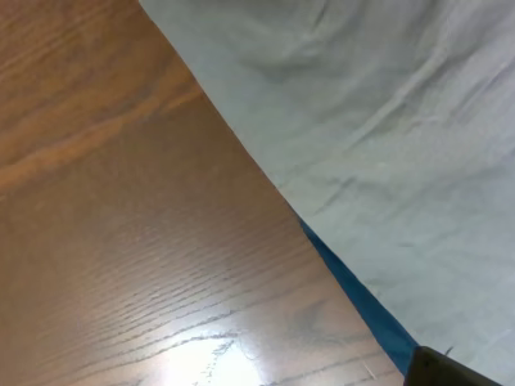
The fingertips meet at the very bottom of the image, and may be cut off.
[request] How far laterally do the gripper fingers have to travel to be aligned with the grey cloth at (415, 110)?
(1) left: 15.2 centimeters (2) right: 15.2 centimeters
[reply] (2) right: 15.2 centimeters
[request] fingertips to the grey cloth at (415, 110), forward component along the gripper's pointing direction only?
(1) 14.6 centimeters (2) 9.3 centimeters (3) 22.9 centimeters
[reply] (3) 22.9 centimeters
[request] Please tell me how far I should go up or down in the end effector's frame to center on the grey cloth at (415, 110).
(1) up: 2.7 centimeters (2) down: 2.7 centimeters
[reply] (1) up: 2.7 centimeters
